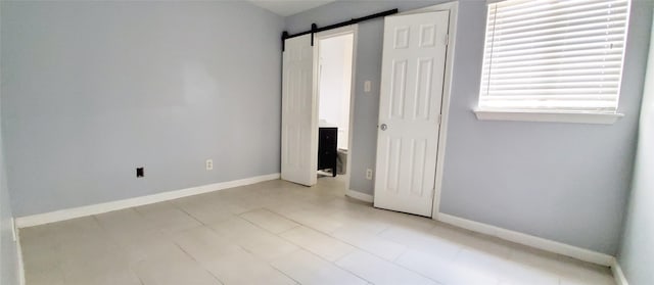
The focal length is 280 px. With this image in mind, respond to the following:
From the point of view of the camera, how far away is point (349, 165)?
129 inches

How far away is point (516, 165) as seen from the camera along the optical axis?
2229 millimetres

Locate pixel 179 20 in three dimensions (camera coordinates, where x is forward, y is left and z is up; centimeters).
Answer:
(290, 151, 124)

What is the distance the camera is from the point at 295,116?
148 inches

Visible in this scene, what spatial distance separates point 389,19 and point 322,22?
3.17ft

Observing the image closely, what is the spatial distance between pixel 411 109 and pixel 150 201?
2.76 m

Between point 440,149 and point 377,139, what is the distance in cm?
64

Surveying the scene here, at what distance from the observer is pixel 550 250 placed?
2.13 m

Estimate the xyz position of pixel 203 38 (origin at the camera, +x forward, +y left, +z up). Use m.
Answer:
(3.10, 1.34, 1.14)

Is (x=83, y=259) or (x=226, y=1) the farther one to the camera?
(x=226, y=1)

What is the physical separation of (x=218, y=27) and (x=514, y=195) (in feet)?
11.0

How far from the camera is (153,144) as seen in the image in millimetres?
2875

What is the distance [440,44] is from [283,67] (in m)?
2.08

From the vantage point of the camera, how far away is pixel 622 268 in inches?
69.4

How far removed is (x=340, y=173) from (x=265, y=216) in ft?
6.63

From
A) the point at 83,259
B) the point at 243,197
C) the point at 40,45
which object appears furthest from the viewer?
the point at 243,197

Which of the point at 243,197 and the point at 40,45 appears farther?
the point at 243,197

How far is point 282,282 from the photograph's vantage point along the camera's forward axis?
1651 millimetres

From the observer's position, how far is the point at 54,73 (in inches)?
89.7

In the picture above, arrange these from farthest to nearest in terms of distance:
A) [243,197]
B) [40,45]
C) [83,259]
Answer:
[243,197], [40,45], [83,259]

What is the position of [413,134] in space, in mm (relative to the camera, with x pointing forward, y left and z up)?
(2701, -822, 78)

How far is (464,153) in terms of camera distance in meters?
2.48

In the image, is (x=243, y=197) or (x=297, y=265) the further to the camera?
(x=243, y=197)
